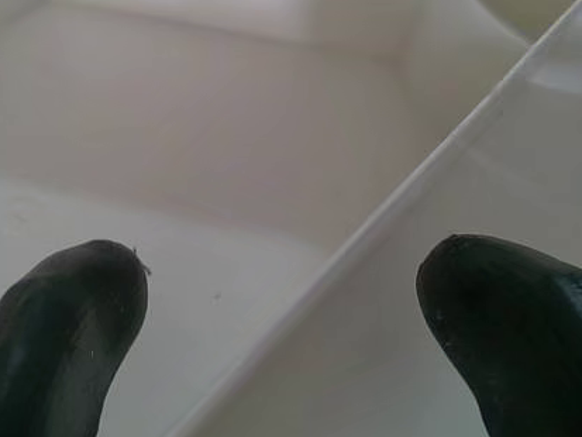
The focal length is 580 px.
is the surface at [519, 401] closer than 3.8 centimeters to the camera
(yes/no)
no
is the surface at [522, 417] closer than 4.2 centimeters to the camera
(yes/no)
no
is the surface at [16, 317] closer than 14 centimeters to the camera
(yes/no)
yes
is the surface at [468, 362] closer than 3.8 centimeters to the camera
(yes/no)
no
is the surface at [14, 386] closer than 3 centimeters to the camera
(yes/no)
no
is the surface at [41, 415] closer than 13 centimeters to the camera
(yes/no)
yes
